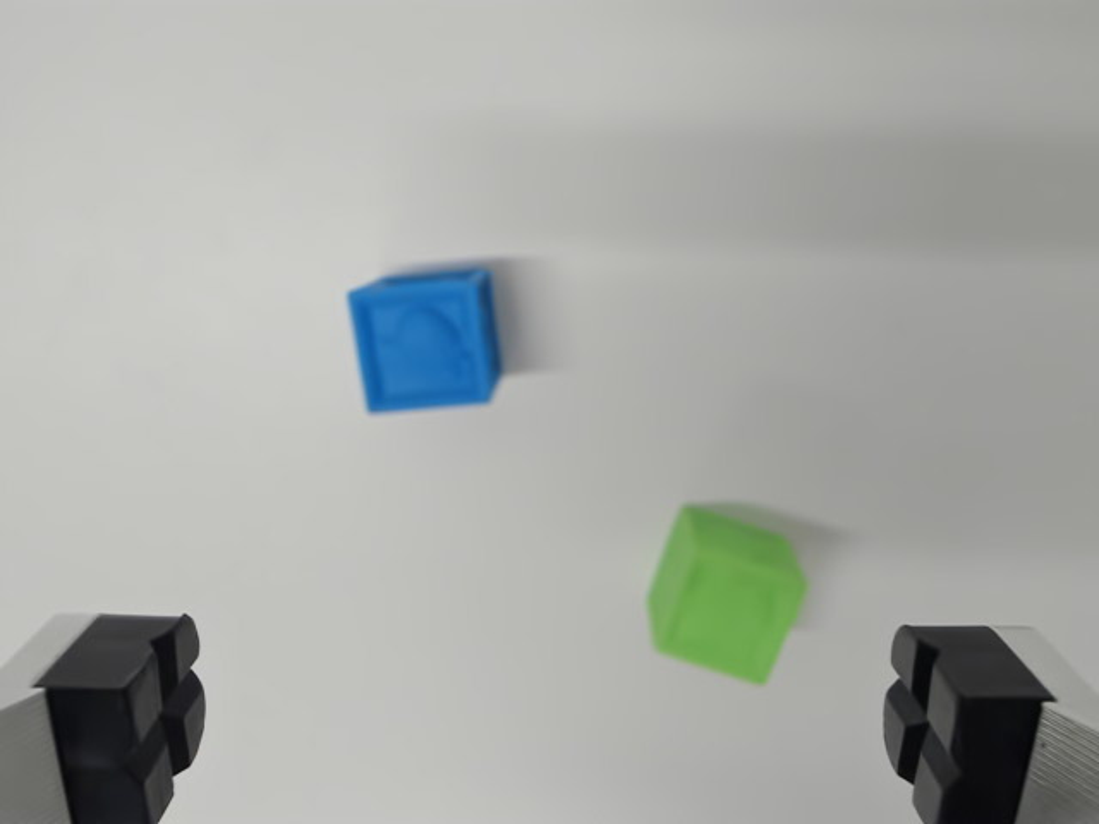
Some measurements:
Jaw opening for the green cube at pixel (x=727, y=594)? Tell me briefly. 0.071 m or so.
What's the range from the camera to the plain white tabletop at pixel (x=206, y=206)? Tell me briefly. It's about 0.407 m away.
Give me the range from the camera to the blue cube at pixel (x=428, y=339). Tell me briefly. Somewhere near 0.369 m.
